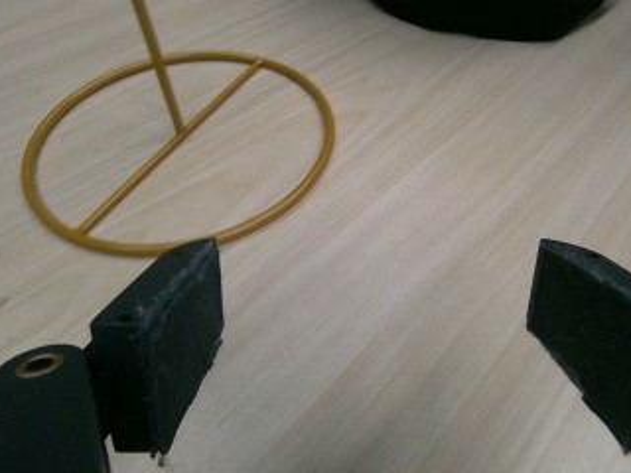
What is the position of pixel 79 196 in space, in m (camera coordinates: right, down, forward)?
(-0.115, -0.020, 0.216)

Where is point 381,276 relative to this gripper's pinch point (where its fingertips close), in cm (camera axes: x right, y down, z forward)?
(1.2, 0.9, 6.7)

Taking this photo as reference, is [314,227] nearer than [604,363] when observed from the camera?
No

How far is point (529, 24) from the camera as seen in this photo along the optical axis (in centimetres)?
28.2

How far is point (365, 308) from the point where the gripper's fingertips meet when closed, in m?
0.062

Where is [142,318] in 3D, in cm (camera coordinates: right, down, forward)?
(-2.7, 1.3, 6.8)

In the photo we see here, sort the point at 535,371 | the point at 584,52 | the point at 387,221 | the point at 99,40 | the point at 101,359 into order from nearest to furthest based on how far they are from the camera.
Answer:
the point at 101,359, the point at 535,371, the point at 387,221, the point at 584,52, the point at 99,40

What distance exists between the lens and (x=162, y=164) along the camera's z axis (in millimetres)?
227

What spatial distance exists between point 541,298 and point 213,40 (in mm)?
283

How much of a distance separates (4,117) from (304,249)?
0.661 ft

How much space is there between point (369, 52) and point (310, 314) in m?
0.195

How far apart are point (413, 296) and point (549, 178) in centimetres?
10.1

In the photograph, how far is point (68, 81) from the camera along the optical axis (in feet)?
0.907

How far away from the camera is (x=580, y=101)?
0.243 m

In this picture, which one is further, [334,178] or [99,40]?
[99,40]

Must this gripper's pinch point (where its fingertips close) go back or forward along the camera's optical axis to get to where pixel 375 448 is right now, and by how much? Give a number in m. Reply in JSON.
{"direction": "forward", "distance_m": 0.027}

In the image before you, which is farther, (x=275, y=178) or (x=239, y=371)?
(x=275, y=178)

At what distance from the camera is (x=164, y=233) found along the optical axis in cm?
19.9

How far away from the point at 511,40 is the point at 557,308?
0.864 feet

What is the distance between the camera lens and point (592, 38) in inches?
11.19

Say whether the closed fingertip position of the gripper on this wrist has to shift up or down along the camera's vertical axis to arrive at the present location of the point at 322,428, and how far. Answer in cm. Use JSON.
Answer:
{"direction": "down", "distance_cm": 5.8}

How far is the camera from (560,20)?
280mm

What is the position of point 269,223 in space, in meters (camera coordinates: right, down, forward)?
(-0.021, -0.006, 0.200)

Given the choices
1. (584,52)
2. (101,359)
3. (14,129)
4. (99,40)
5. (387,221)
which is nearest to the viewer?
(101,359)

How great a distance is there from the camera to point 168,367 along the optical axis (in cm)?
7.3

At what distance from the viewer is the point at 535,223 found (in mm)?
191

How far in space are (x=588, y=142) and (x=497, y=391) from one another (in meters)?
0.154
